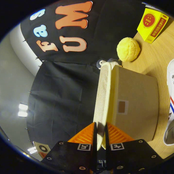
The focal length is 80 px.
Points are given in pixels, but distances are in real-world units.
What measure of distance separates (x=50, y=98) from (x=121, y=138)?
4.236 feet

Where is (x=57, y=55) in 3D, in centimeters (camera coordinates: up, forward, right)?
(58.1, 115.5, -49.7)

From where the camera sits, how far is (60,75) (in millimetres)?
1325

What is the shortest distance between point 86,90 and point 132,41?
1.005m

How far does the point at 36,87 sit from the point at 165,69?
164.2 cm

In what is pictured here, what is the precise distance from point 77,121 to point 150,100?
107.1 cm

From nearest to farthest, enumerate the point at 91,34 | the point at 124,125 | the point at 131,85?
the point at 124,125
the point at 131,85
the point at 91,34

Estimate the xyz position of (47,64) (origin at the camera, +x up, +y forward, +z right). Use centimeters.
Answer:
(53.0, 143.0, -83.4)

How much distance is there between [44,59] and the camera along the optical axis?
4.623 ft

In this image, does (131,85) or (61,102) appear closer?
(131,85)

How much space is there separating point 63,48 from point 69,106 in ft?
3.052

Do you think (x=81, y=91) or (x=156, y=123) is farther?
(x=81, y=91)

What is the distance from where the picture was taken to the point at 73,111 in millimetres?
1101

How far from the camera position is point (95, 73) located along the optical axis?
1.242 m

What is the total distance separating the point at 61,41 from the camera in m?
0.769

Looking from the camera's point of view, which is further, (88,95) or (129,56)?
(88,95)

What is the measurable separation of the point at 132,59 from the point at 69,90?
3.402 ft

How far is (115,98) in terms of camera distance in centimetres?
15.8

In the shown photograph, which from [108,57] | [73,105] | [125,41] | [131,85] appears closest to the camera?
[131,85]

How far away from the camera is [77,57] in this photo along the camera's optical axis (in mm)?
1088

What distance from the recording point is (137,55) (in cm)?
34.1

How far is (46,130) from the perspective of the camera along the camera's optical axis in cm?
96.3

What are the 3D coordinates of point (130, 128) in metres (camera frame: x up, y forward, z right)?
(-0.109, 0.137, 0.096)
